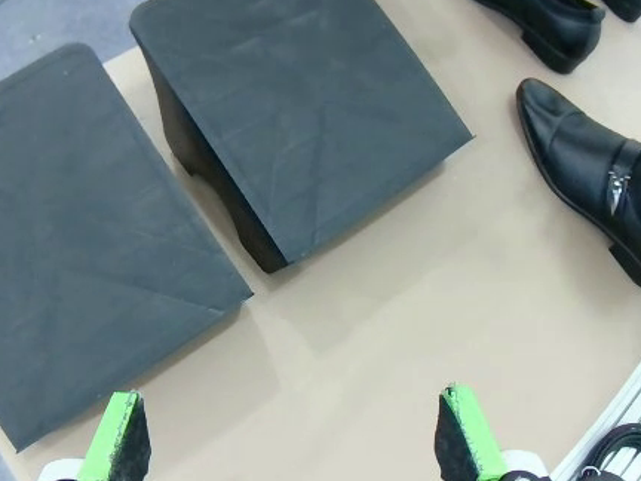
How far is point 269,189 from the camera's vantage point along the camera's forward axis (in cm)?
41.3

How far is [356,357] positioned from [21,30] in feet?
5.459

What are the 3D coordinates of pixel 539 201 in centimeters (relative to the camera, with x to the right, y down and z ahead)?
(23.1, -4.3, 53.2)

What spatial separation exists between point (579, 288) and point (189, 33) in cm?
44.0

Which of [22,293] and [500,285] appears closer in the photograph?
[22,293]

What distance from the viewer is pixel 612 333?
486 millimetres

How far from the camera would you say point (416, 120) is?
0.468 metres

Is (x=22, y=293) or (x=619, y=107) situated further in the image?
(x=619, y=107)

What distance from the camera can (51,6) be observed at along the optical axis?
1543mm

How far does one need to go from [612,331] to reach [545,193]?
16.1 centimetres

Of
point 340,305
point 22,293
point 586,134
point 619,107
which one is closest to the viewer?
point 22,293

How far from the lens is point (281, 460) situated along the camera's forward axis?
1.309 ft

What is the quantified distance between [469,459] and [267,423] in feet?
1.079

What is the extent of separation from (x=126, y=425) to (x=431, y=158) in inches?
15.50

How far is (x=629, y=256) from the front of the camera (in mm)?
498

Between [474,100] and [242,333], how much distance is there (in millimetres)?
361

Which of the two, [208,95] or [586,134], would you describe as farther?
[586,134]

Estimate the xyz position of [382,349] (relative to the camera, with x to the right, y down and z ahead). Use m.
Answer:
(0.053, 0.092, 0.446)

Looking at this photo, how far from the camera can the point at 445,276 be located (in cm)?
48.2

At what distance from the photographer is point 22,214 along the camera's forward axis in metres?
0.345

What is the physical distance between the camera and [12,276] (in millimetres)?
334

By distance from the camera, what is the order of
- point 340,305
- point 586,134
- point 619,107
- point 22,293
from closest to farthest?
point 22,293, point 340,305, point 586,134, point 619,107

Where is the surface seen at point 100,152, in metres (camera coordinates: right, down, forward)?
(-0.163, -0.068, 0.372)
